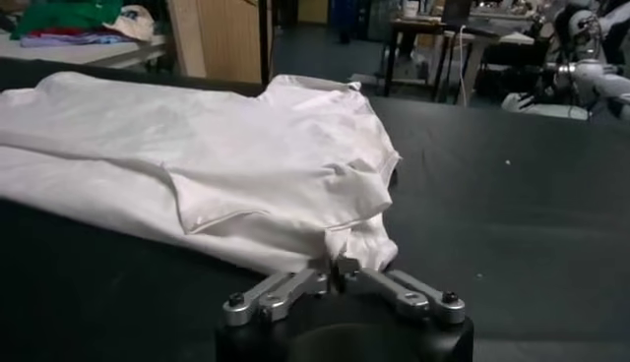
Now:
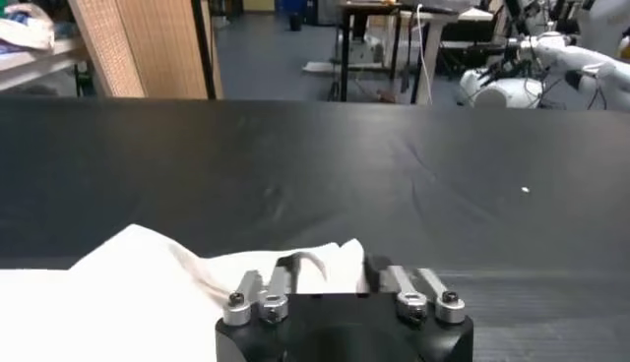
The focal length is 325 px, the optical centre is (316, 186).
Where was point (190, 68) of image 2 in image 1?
[248, 69]
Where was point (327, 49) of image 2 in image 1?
[373, 63]
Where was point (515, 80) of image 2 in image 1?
[559, 106]
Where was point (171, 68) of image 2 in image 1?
[231, 67]
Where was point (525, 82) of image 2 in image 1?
[569, 109]
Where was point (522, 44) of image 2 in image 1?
[560, 69]
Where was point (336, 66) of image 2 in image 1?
[380, 79]
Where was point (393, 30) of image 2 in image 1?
[439, 50]
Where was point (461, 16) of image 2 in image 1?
[502, 38]
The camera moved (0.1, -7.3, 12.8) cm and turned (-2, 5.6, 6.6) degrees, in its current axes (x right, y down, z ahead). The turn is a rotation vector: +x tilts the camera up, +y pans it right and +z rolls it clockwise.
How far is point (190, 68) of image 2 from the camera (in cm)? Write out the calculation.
Same point in image 1: (248, 69)
Lens distortion: small
Without the rotation = (248, 69) rotated by (2, -5.6, -6.6) degrees = (199, 63)
Parallax in x = 199 - 190 = 9 px, too small to triangulate
Depth by eye ≈ 177.6 cm
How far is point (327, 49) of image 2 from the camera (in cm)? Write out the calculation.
Same point in image 1: (373, 63)
Lens distortion: small
Without the rotation = (373, 63) rotated by (2, -5.6, -6.6) degrees = (326, 47)
Parallax in y = 47 - 49 = -2 px, too small to triangulate
Depth by eye ≈ 415.9 cm
